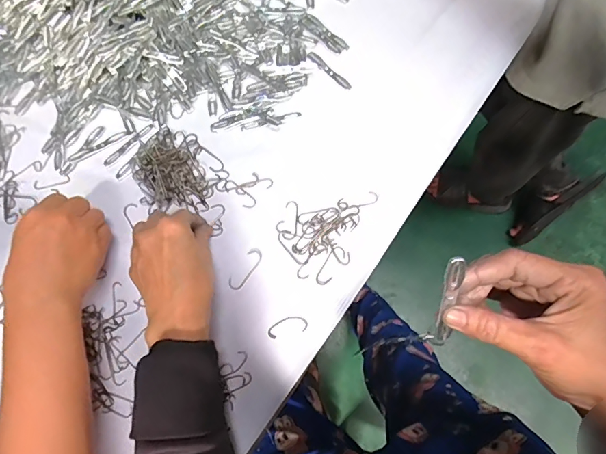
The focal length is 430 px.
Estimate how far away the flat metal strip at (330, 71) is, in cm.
50.2
